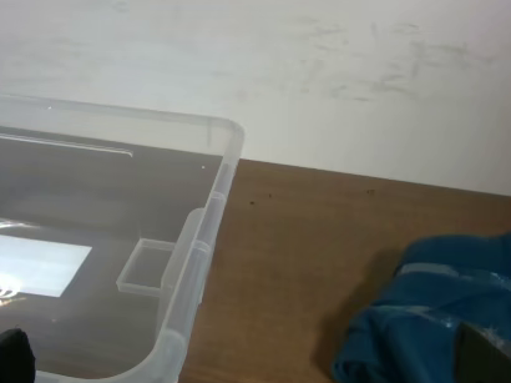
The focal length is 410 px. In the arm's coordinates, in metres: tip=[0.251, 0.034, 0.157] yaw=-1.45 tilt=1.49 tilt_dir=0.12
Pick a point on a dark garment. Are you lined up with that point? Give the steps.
Dark garment: at (485, 281)
Spot straight below the gripper: below the image
Gap right in the image ~ 0.204 m
Gap up in the image ~ 0.173 m
Image right, in the arm's axes = (cos(yaw), sin(yaw)) = (cos(-1.45), sin(-1.45)) = (0.121, -0.993)
Image up, in the arm's axes = (-sin(yaw), cos(yaw)) = (0.993, 0.121)
Move = gap right * image right + gap up * image up = 0.204 * (0.121, -0.993) + 0.173 * (0.993, 0.121) = (0.196, -0.182) m
New position = tip + move = (0.251, 0.034) + (0.196, -0.182) = (0.447, -0.148) m
Distance to move = sqrt(0.196**2 + (-0.182)**2) = 0.267 m
Lined up (within 0.02 m)? 0.267 >= 0.02, so no
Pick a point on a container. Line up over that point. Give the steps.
Container: at (28, 208)
Spot straight below the gripper: below the image
Gap right in the image ~ -0.198 m
Gap up in the image ~ 0.296 m
Image right, in the arm's axes = (cos(yaw), sin(yaw)) = (cos(-1.45), sin(-1.45)) = (0.121, -0.993)
Image up, in the arm's axes = (-sin(yaw), cos(yaw)) = (0.993, 0.121)
Move = gap right * image right + gap up * image up = -0.198 * (0.121, -0.993) + 0.296 * (0.993, 0.121) = (0.270, 0.232) m
New position = tip + move = (0.251, 0.034) + (0.270, 0.232) = (0.521, 0.266) m
Distance to move = sqrt(0.270**2 + 0.232**2) = 0.356 m
Lined up already (within 0.02 m)? 0.356 >= 0.02, so no
